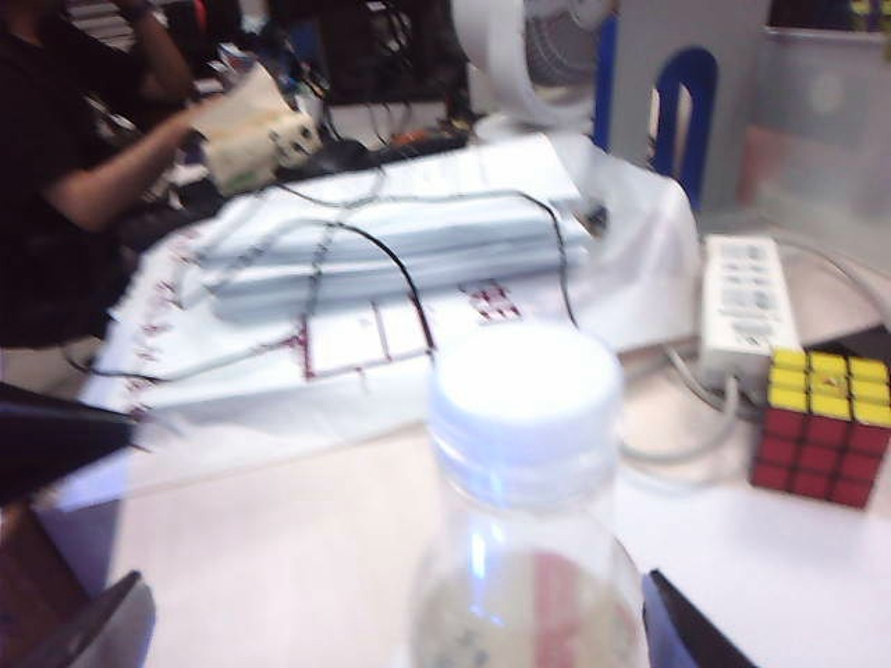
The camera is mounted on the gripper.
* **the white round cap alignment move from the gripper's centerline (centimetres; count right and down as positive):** 2.2, -0.9
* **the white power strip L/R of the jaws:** right
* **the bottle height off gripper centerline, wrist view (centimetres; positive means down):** 3.7
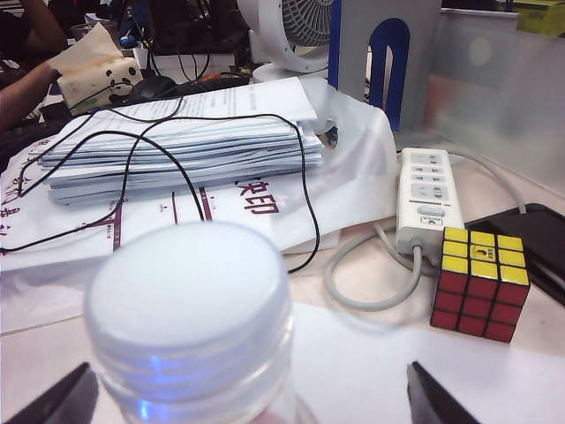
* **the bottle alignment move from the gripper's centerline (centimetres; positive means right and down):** -0.8, -2.9
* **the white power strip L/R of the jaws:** right
